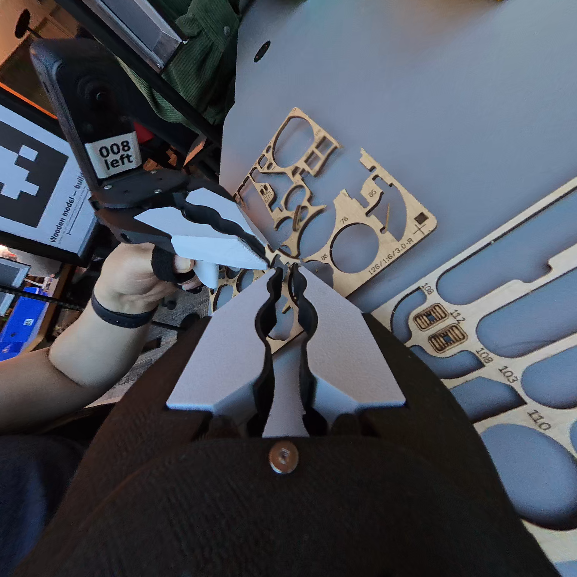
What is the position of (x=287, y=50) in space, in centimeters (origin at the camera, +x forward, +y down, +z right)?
(30.6, -30.1, -0.2)

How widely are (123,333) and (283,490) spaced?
12.73 inches

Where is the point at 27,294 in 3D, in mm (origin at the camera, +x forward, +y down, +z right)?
(1064, 27, -1148)

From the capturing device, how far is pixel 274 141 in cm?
22.8

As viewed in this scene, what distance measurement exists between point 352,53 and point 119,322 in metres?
0.34

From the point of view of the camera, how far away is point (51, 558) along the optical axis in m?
0.04

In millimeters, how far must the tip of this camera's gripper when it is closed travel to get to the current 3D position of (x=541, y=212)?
117

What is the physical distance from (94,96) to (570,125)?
0.26 m

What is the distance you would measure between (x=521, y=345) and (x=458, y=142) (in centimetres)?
10.3

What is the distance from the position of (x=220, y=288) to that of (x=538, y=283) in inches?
8.12

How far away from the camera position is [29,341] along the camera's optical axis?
1362mm

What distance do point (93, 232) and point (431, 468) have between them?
67.2cm

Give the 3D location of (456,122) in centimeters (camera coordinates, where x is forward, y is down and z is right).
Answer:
(13.0, -8.9, 9.0)

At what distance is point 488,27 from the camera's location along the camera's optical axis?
13.4 cm

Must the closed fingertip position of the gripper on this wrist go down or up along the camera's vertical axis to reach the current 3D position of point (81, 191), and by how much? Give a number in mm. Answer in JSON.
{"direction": "up", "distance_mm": 184}

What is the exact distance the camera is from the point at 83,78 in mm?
148

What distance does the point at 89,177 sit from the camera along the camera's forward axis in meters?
0.20

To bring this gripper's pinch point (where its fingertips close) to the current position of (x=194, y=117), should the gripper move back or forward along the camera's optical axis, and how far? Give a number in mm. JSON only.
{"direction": "forward", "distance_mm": 304}

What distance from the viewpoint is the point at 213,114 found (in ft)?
2.21

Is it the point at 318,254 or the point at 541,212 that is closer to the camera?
the point at 541,212

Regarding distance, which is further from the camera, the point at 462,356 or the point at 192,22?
the point at 192,22

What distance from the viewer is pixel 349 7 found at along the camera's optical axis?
0.782 ft

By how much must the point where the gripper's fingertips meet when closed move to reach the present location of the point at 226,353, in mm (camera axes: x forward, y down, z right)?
(-74, 34, -18)

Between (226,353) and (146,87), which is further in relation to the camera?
(146,87)

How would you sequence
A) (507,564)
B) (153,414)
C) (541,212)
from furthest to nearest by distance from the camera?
1. (541,212)
2. (153,414)
3. (507,564)

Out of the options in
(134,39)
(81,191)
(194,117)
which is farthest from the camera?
(81,191)

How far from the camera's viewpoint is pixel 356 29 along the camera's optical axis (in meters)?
0.22
